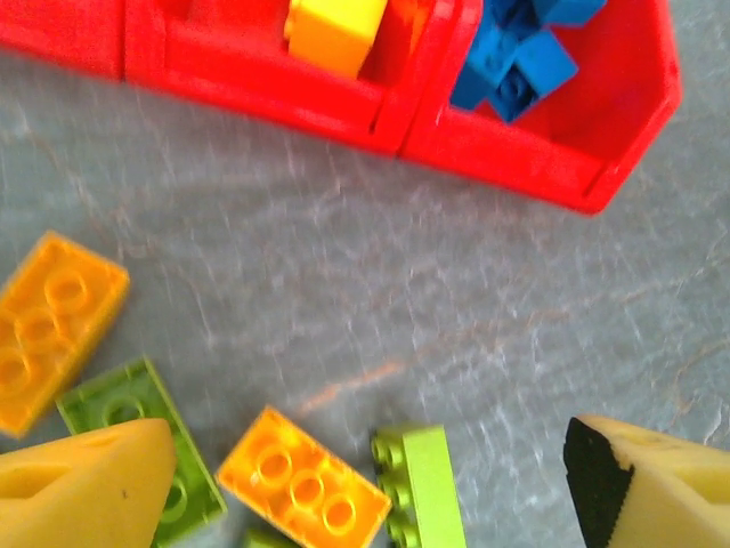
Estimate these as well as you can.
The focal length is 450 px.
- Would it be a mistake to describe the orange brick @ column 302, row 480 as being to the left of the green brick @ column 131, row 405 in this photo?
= yes
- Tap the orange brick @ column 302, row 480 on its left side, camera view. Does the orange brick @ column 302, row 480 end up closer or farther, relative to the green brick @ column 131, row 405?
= farther
